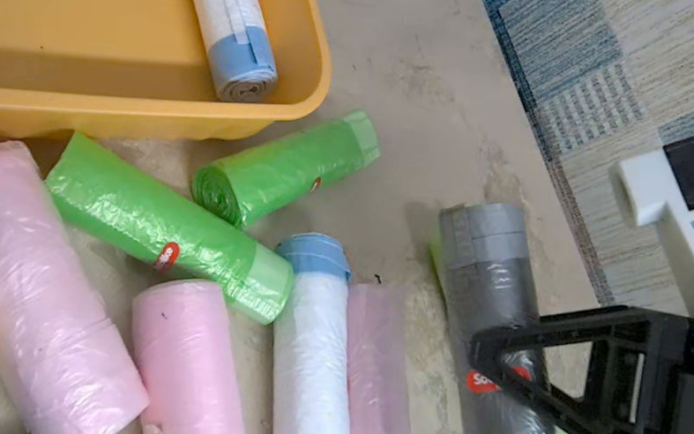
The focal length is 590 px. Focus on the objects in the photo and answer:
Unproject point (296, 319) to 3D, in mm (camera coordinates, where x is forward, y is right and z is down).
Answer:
(347, -32, 57)

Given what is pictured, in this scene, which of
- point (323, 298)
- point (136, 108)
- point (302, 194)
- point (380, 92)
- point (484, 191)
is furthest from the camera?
point (484, 191)

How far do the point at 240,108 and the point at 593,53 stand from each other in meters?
0.525

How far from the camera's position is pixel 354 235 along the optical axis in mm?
446

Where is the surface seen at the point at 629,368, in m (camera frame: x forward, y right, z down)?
(0.278, 0.124, 0.063)

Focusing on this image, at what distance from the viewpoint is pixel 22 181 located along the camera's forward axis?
0.250m

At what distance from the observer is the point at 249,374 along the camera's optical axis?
1.151ft

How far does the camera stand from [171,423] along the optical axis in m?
0.272

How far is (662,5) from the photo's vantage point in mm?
653

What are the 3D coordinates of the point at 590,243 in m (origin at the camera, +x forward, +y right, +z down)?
(0.726, 0.280, 0.030)

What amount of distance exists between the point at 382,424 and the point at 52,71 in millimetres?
269

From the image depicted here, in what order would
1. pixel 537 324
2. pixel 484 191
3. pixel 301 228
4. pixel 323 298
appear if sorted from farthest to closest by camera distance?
pixel 484 191
pixel 301 228
pixel 323 298
pixel 537 324

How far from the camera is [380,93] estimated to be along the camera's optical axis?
1.728 ft

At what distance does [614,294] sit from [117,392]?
0.619 meters

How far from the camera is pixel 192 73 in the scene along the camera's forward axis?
0.386 m

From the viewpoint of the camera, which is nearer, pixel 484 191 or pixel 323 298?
pixel 323 298

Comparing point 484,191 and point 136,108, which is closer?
point 136,108

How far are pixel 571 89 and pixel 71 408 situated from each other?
64.8cm

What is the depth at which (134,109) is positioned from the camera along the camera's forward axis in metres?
0.273

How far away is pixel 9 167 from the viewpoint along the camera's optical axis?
0.810 ft

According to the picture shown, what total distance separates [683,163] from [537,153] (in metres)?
0.403

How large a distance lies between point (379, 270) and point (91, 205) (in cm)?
23.3

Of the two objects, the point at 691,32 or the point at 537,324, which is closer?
the point at 537,324
